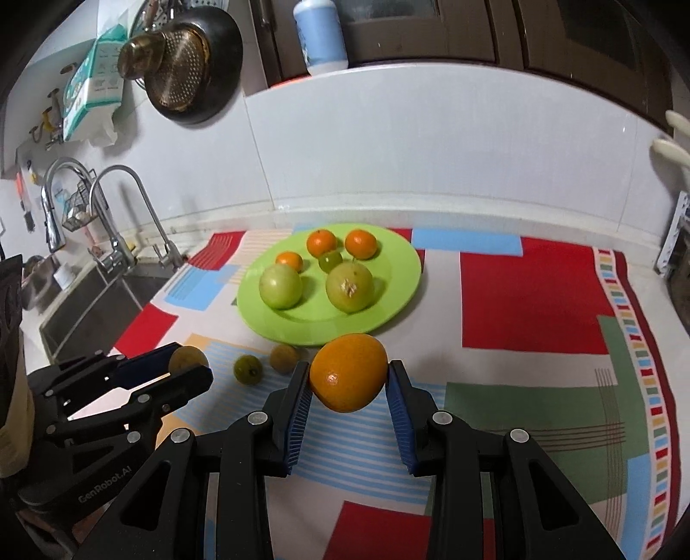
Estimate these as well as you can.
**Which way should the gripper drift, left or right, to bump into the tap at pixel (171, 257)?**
left

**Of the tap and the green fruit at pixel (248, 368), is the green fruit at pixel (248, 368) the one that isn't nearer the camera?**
no

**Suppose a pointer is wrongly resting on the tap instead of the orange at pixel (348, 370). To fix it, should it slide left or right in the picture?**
right

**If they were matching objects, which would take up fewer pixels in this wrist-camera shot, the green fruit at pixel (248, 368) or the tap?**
the tap

